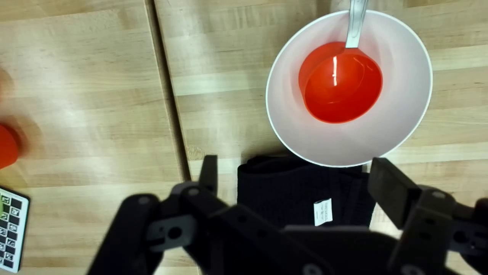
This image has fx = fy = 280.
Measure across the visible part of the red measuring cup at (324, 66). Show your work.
Real size ≈ 7.9 cm
Endpoints: (299, 72), (368, 56)
Apparent size = √((368 − 299)² + (72 − 56)²) = 71 px
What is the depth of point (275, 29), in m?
0.360
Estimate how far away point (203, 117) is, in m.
0.414
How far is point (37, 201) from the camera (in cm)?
49.9
